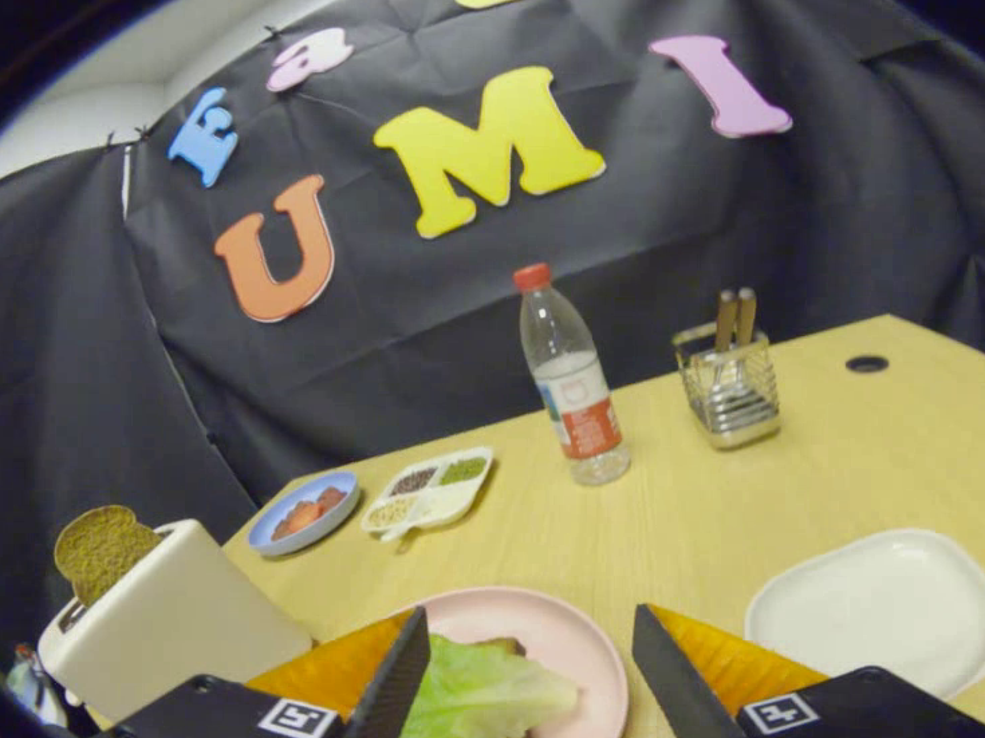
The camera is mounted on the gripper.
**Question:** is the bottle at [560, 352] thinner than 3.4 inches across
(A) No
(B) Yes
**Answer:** (B) Yes

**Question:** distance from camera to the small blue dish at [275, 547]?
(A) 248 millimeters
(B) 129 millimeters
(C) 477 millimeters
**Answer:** (C) 477 millimeters

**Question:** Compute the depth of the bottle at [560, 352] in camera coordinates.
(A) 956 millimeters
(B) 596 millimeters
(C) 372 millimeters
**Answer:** (C) 372 millimeters

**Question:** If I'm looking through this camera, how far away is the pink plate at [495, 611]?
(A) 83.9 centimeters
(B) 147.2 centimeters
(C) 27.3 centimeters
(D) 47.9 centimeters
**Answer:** (C) 27.3 centimeters

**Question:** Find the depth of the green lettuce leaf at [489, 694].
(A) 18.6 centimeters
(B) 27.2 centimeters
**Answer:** (A) 18.6 centimeters

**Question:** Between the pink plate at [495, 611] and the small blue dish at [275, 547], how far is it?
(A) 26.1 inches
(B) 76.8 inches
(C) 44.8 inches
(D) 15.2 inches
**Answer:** (D) 15.2 inches

